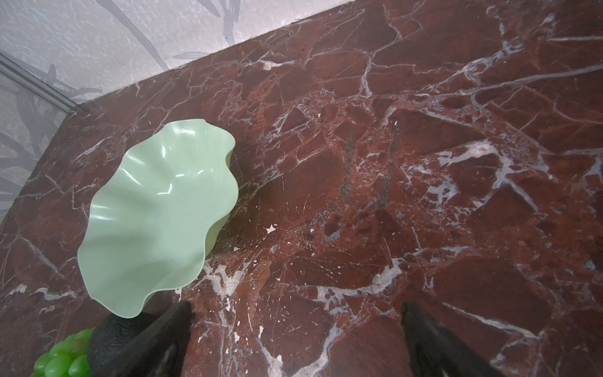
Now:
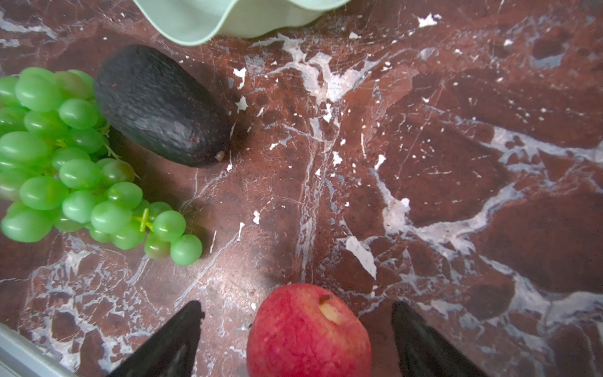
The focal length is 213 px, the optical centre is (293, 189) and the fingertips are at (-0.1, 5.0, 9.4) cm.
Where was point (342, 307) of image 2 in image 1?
out of view
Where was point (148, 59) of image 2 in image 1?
[114, 326]
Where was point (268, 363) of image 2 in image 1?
out of view
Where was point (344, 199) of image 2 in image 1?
[244, 368]
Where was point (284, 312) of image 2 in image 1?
out of view
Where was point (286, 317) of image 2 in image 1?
out of view
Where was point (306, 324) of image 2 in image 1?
out of view
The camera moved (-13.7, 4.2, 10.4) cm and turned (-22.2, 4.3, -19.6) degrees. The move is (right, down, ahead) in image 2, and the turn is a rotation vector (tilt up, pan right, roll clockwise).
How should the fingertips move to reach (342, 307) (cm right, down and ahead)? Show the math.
Match in image 1: out of view, so can't triangulate
Estimated depth ≈ 11.2 cm
Right of the camera ≈ 2.5 cm
Down from the camera ≈ 5.8 cm
From the fingertips = (right, down, depth) - fingertips = (2.5, 5.8, 11.2) - (-0.1, 5.0, 9.4) = (2.6, 0.8, 1.8) cm
Between the fingers? maybe
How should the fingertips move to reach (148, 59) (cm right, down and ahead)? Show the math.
Match in image 1: (114, 326)
Lens distortion: small, but non-square pixels can throw off triangulation
Estimated depth ≈ 11.9 cm
Right of the camera ≈ -8.1 cm
Down from the camera ≈ -6.8 cm
From the fingertips = (right, down, depth) - fingertips = (-8.1, -6.8, 11.9) - (-0.1, 5.0, 9.4) = (-8.0, -11.8, 2.5) cm
Between the fingers? no
